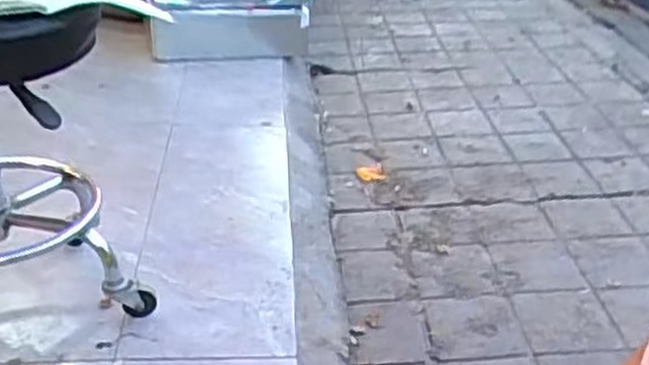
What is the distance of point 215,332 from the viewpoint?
3.470ft

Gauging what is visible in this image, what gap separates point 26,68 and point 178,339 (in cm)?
40.2

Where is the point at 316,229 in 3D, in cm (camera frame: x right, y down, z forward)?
(-1.3, 8.2, 135.7)

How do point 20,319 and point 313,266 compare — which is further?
point 313,266

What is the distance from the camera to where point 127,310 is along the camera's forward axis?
1060 millimetres

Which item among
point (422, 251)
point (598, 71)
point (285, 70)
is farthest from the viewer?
point (285, 70)

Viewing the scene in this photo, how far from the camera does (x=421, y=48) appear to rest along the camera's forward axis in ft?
6.789

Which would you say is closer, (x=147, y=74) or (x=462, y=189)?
(x=462, y=189)

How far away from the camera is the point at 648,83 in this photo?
1.754 metres

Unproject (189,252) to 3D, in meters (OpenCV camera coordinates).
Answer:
(-0.207, 0.109, 1.234)

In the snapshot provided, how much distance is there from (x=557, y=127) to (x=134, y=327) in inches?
39.54

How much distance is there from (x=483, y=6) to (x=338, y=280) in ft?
4.270

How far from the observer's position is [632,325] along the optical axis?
1.110 metres

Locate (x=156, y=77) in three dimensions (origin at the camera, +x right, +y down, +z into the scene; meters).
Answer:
(-0.383, -0.240, 1.865)

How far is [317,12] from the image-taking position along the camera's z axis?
7.572 ft

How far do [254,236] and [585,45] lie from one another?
3.614 feet

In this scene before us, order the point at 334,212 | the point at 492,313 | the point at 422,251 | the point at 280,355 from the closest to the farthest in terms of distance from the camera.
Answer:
the point at 280,355 → the point at 492,313 → the point at 422,251 → the point at 334,212

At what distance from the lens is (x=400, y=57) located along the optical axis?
207.4cm

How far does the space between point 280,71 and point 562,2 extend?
2.829ft

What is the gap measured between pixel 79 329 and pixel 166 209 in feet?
1.012

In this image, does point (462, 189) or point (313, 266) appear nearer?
point (313, 266)

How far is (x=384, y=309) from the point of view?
118.2 cm

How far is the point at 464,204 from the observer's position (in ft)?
4.653
